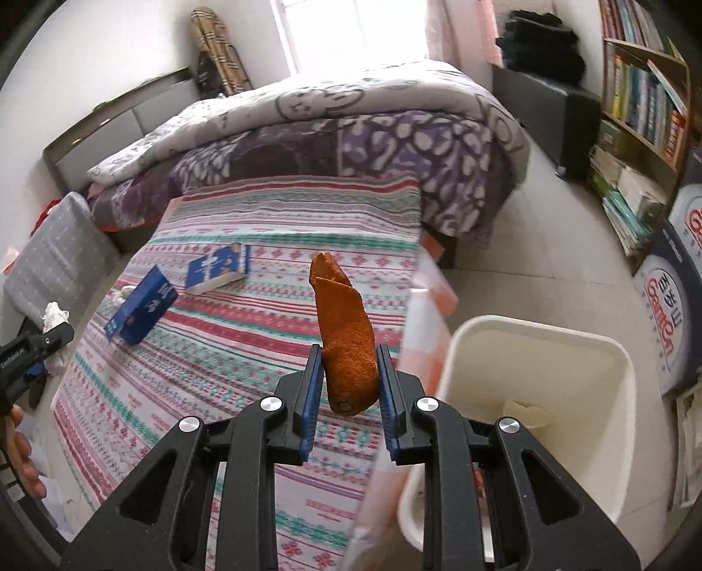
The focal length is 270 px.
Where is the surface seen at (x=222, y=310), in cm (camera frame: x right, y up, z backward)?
(-16.4, -3.0, -31.6)

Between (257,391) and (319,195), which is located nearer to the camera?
(257,391)

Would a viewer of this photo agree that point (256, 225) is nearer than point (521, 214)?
Yes

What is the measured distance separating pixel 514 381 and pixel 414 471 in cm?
20.8

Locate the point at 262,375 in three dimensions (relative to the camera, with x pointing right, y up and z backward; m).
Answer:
(-0.088, -0.087, -0.248)

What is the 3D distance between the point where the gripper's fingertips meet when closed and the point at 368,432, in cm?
10.6

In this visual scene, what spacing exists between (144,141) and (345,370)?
195.8cm

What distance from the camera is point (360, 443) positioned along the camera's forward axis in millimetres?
192

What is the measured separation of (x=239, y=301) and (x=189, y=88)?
2.48 meters

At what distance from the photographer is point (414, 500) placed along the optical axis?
15.5cm

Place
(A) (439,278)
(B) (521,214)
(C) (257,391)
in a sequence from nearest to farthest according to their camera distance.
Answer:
(C) (257,391) < (A) (439,278) < (B) (521,214)

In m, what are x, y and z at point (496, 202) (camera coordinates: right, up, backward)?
(0.276, 0.162, -0.446)

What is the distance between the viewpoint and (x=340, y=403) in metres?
0.10

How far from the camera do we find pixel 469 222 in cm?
42.7

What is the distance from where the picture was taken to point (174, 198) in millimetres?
615

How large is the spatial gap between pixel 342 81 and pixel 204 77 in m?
2.14

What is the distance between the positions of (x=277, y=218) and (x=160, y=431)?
349 millimetres

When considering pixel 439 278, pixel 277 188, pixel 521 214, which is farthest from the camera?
pixel 521 214

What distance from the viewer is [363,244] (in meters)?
0.33

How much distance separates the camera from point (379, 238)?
328mm

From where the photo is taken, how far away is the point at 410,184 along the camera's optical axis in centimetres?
40.2

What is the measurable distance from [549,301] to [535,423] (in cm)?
32.0

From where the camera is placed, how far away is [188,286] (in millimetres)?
335

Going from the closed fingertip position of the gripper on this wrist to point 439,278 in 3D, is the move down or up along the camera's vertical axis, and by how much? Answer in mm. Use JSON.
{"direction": "up", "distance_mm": 47}

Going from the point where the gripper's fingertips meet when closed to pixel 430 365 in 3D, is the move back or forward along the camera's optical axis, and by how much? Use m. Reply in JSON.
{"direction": "forward", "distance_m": 0.106}

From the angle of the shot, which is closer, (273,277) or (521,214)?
(273,277)

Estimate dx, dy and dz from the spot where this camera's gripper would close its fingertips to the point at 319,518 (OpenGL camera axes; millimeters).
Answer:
(-26, -146, -25)
